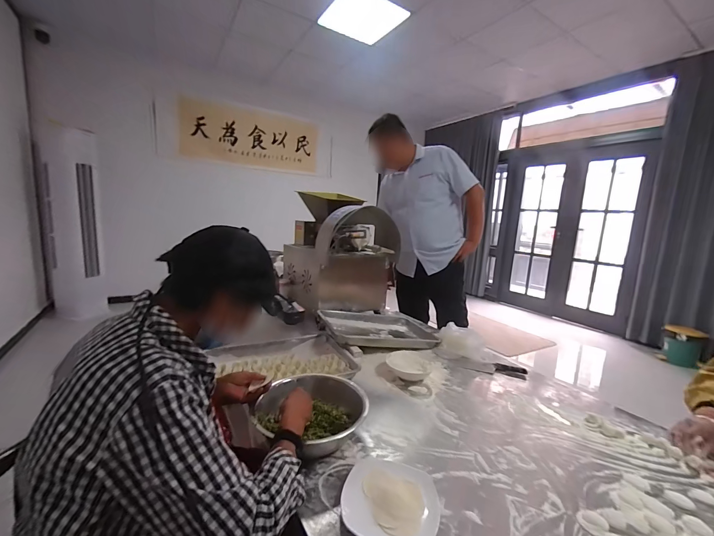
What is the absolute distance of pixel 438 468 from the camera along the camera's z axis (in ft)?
2.269

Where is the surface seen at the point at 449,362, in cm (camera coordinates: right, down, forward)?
(35.4, 36.1, 119.8)

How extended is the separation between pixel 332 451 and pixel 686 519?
703 millimetres

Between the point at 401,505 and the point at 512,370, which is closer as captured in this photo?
the point at 401,505

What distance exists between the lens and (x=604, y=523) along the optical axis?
0.589 m

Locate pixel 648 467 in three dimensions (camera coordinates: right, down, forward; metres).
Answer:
(0.696, 0.475, 0.747)

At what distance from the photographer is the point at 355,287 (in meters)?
1.543

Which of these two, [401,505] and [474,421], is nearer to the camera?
[401,505]

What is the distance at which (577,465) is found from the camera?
730 millimetres

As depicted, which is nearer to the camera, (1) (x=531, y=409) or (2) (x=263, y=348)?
(1) (x=531, y=409)

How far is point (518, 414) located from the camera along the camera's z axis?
35.36 inches

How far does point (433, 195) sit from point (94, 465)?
64.16 inches

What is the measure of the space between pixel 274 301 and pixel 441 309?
1446 mm

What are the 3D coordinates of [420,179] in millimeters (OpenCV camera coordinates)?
(340, -471, 1667)

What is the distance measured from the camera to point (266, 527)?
0.427 m

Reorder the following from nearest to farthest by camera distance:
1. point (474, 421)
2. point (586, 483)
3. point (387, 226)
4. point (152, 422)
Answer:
point (152, 422) < point (586, 483) < point (474, 421) < point (387, 226)

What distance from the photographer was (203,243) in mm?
544

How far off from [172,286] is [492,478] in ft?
2.474

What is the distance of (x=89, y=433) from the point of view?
400mm

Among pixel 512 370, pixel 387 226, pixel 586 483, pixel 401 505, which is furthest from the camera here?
pixel 387 226

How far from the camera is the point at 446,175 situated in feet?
5.499

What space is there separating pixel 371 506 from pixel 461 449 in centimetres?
28.9

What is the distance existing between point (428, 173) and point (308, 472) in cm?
147.3
